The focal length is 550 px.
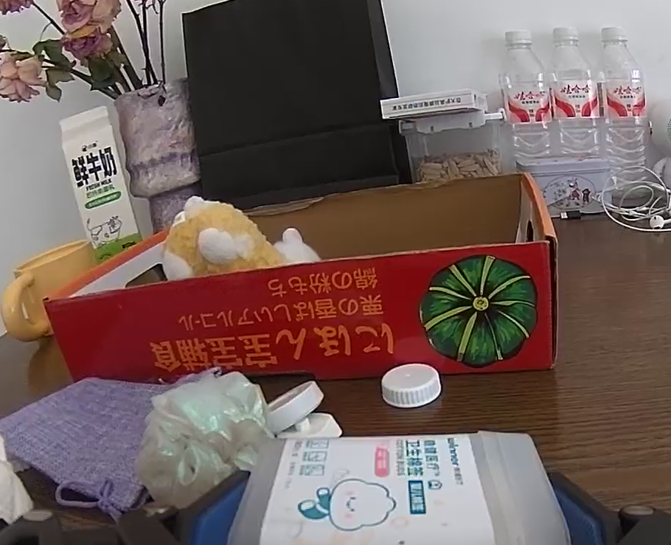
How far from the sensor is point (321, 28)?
0.604m

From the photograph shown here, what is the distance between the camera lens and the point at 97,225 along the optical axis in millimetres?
688

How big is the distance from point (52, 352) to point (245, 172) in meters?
0.328

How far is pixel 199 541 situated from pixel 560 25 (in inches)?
28.52

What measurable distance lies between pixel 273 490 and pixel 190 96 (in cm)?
65.4

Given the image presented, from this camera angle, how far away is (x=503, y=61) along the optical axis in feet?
2.165

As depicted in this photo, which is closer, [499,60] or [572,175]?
[572,175]

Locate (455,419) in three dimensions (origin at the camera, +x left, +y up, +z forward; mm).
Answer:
(-55, -67, 243)

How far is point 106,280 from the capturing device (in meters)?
0.407

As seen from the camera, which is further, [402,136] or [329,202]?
[402,136]

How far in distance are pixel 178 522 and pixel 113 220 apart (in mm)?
669

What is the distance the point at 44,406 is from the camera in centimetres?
30.2

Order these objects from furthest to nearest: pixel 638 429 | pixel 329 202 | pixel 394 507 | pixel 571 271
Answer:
pixel 329 202 → pixel 571 271 → pixel 638 429 → pixel 394 507

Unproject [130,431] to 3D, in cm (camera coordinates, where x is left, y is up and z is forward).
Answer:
(11.2, -8.1, 27.1)

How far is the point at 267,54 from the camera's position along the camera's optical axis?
634 millimetres

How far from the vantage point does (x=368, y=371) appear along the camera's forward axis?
293 mm

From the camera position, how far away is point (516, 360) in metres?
0.268
